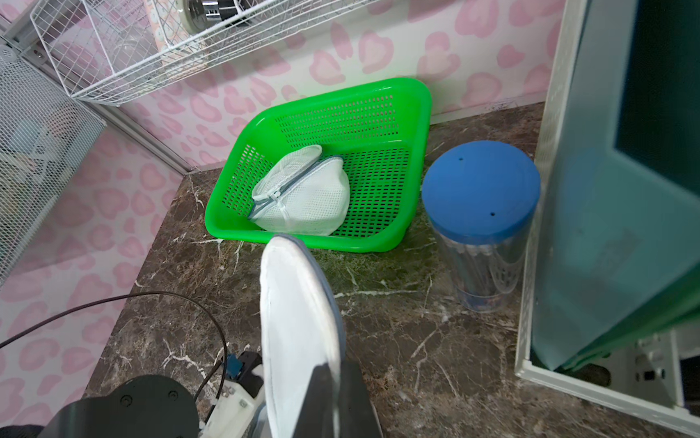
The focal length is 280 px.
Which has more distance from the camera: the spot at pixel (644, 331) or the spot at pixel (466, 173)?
spot at pixel (466, 173)
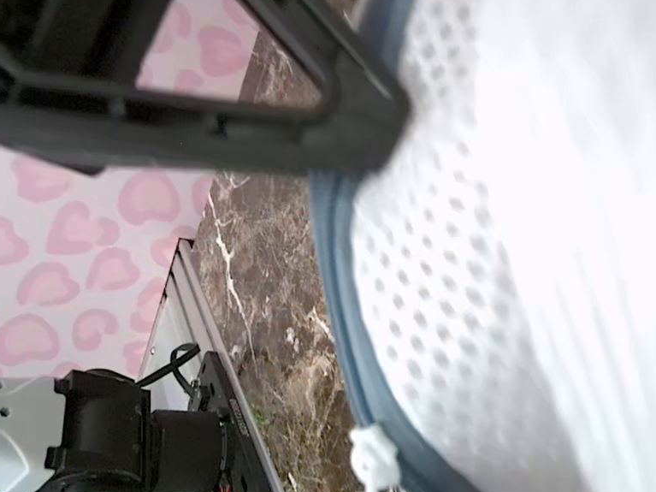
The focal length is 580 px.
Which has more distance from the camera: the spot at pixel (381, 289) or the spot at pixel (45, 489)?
spot at pixel (45, 489)
